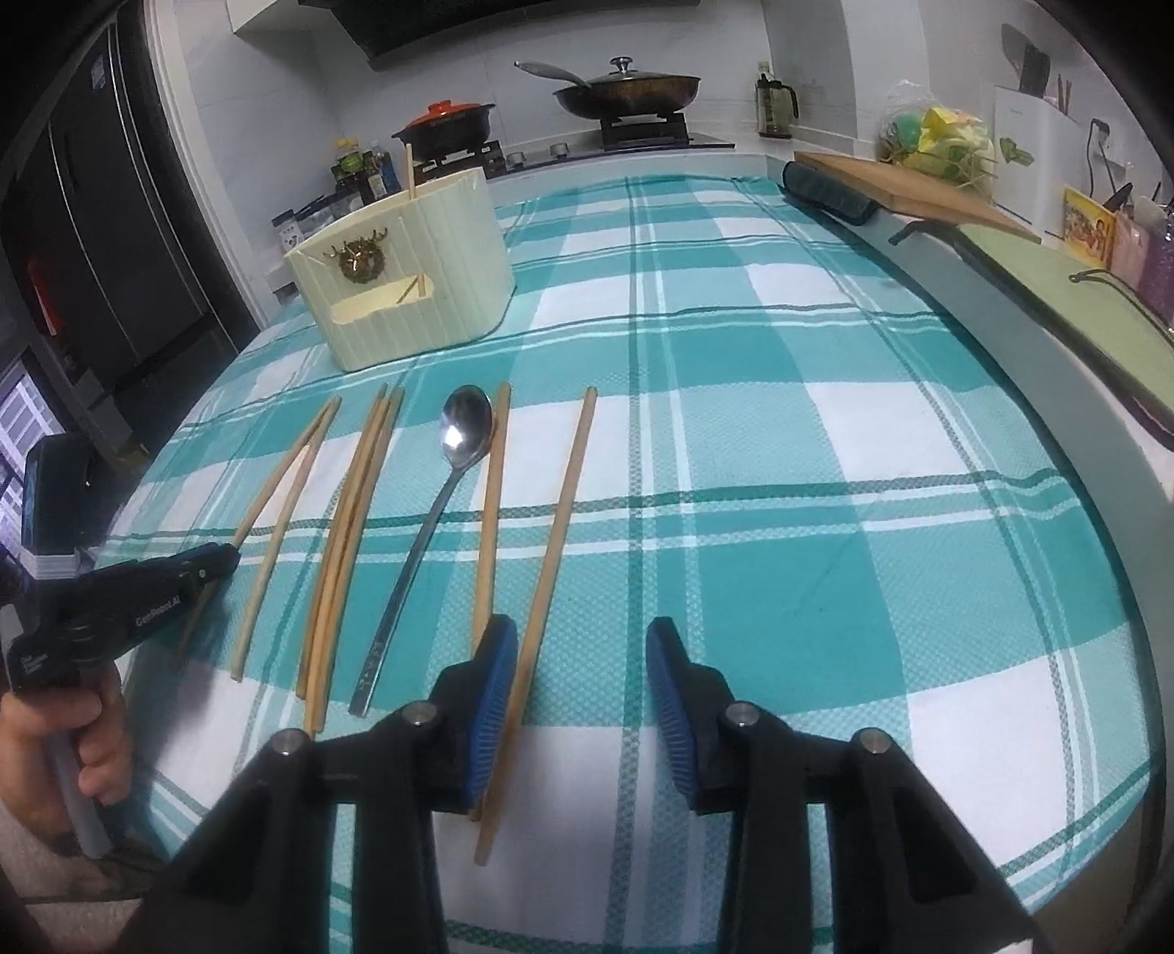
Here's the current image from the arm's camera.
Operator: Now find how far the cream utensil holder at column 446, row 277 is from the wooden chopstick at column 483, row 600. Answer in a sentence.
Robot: In the real scene, the wooden chopstick at column 483, row 600 and the cream utensil holder at column 446, row 277 are separated by 0.236 m, point to point.
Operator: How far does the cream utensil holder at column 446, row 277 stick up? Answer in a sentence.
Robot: As it sits, the cream utensil holder at column 446, row 277 is 0.119 m tall.
